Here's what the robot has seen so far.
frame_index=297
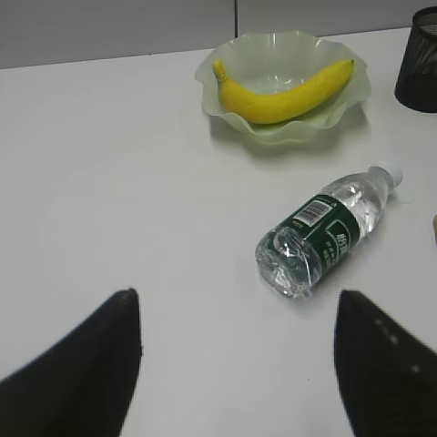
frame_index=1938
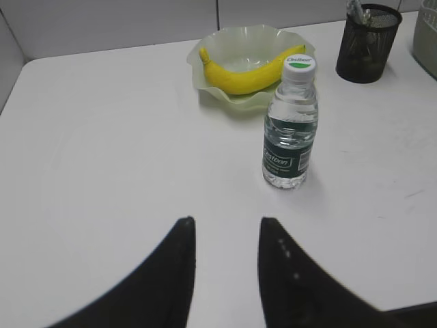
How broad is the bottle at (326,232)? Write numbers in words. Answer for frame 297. Fifty-seven millimetres
